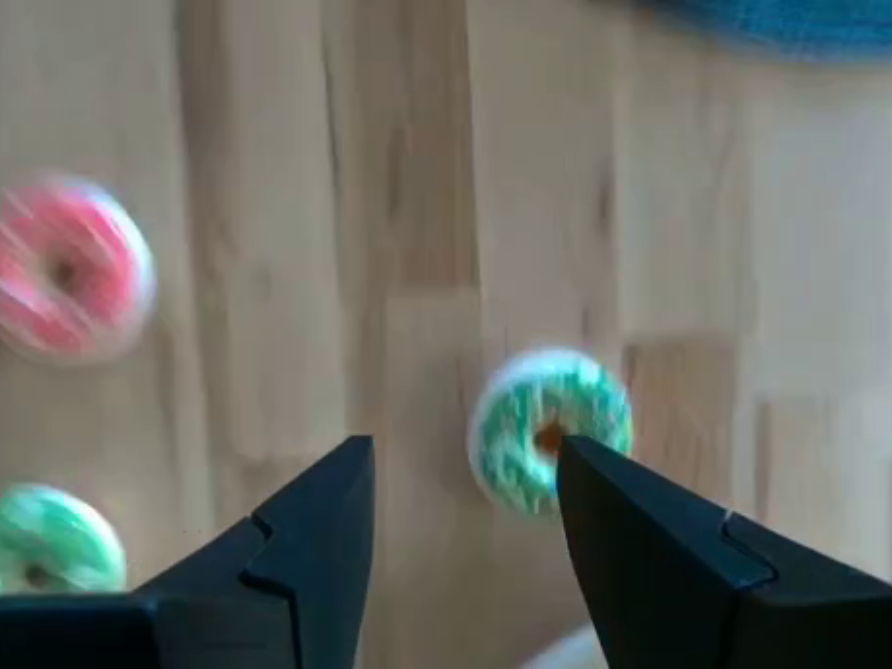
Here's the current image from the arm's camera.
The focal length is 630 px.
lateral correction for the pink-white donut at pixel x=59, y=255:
left
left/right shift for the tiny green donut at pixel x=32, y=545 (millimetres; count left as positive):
124
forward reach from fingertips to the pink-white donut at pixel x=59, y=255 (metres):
0.079
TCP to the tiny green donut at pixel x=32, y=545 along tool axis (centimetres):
5.5
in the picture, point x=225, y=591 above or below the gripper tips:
below
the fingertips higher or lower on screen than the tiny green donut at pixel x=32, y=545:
higher
